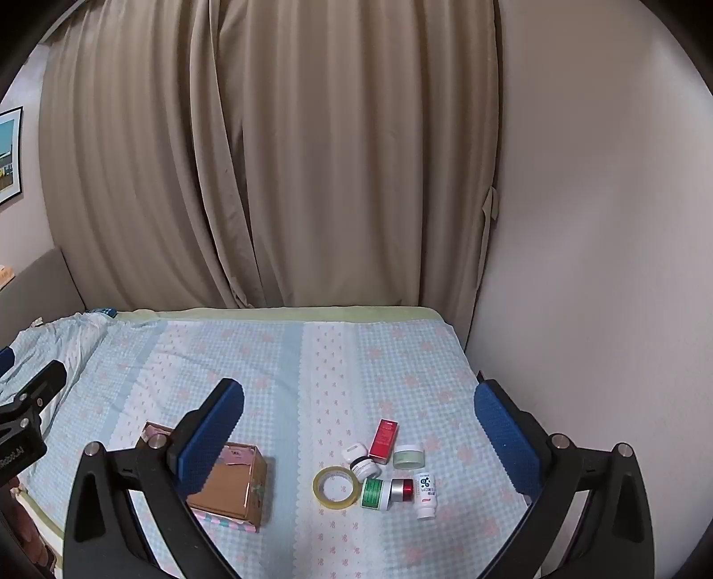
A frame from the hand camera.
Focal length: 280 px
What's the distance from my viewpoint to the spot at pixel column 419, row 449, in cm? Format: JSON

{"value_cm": 56.4}

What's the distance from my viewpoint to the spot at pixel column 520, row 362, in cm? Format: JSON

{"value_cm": 72.4}

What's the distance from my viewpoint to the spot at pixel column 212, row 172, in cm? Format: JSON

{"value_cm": 77.2}

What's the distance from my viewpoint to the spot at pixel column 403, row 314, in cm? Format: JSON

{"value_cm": 102.0}

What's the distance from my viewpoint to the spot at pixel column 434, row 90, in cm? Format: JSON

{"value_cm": 66.3}

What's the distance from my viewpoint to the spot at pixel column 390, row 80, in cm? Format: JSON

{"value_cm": 62.9}

